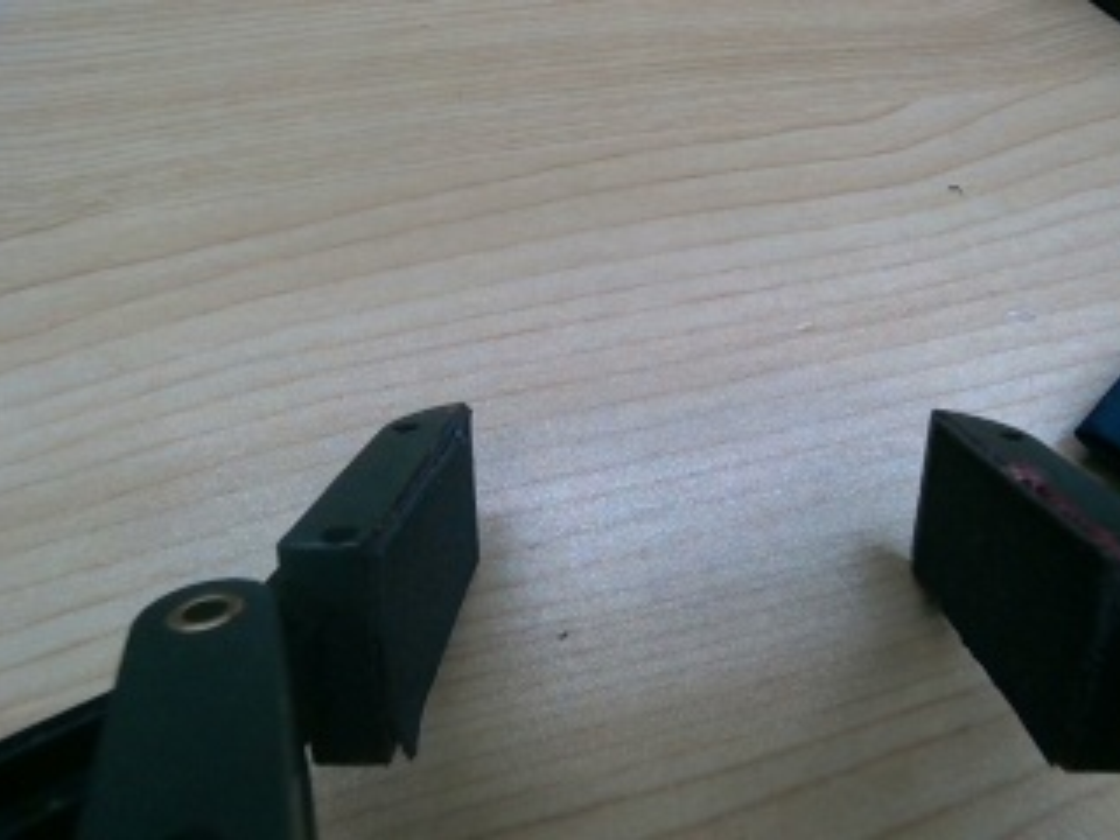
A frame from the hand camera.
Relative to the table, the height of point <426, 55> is 0.0 cm.
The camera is 10.2 cm above the table.
